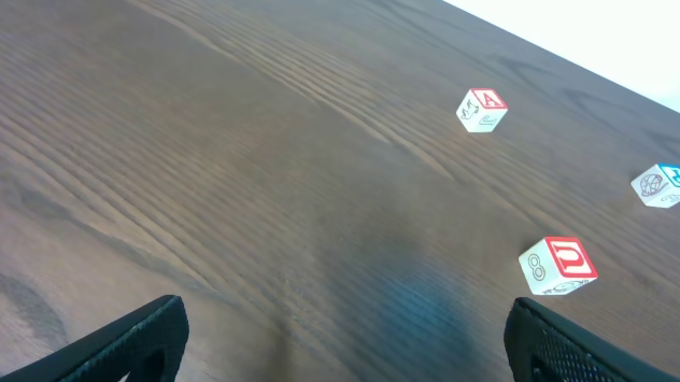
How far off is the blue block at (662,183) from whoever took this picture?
~31.9 centimeters.
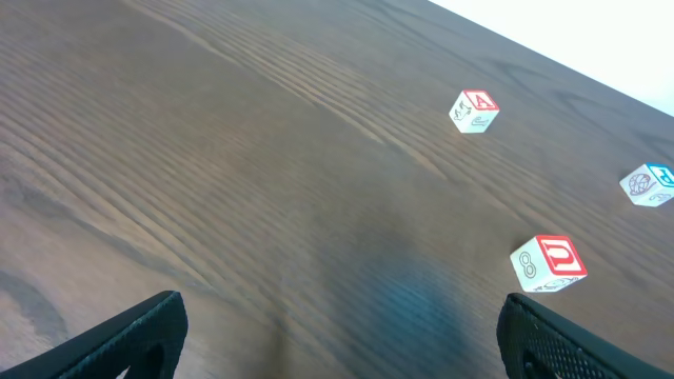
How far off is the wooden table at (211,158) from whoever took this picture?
~25.3 centimeters.
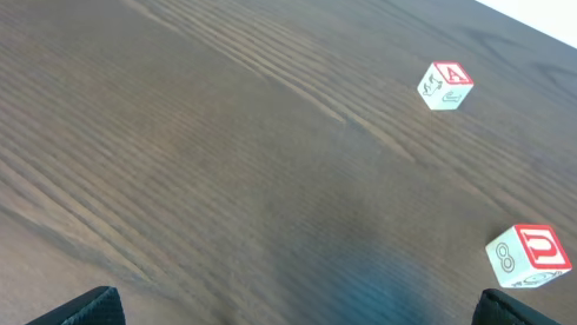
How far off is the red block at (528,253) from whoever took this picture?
~22.6 centimeters.
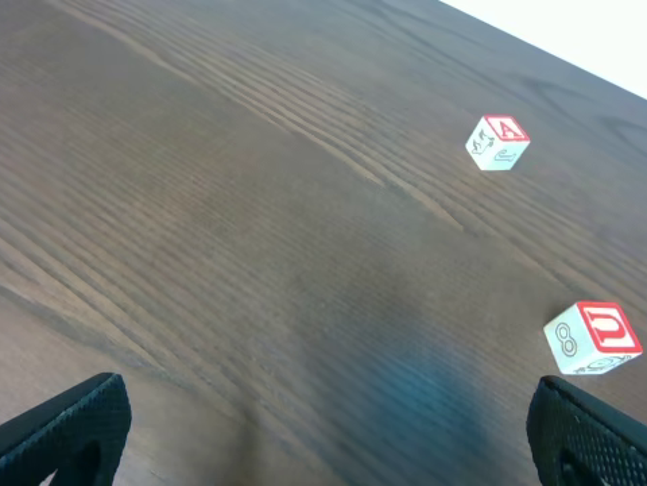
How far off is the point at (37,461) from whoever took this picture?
~6.7 centimeters.
